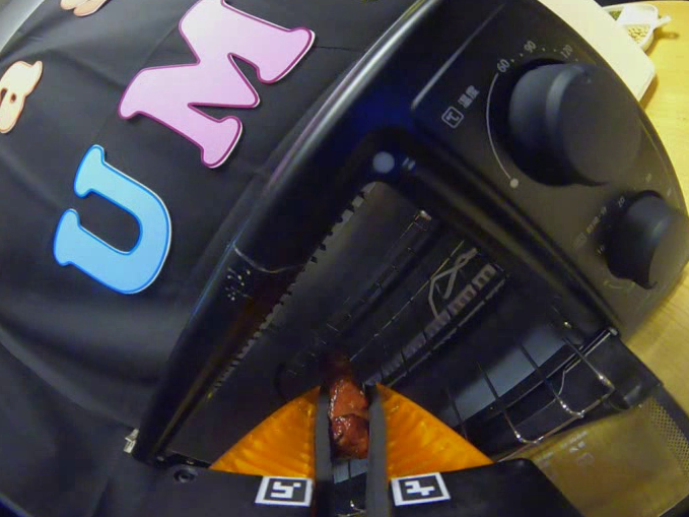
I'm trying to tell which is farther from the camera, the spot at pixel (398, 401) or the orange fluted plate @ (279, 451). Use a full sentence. Seen from the camera, of the spot at pixel (398, 401) and the orange fluted plate @ (279, 451) the further one is the spot at pixel (398, 401).
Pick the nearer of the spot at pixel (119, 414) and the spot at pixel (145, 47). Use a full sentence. Between the spot at pixel (119, 414) and the spot at pixel (145, 47), the one more in the foreground is the spot at pixel (145, 47).
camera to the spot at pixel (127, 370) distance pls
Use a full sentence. The distance from the camera to the spot at pixel (127, 370) is 69.3 centimeters.
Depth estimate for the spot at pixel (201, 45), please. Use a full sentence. Along the camera's viewing axis, the spot at pixel (201, 45) is 48.0 centimeters out.
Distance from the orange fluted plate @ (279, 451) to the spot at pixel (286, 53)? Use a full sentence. The 3D distance between the spot at pixel (286, 53) and the orange fluted plate @ (279, 451) comes to 66.3 centimeters.
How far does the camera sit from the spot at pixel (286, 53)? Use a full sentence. The spot at pixel (286, 53) has a depth from the camera of 50.2 centimeters.
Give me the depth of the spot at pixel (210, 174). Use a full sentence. The z-distance from the camera to the spot at pixel (210, 174) is 58.5 centimeters.
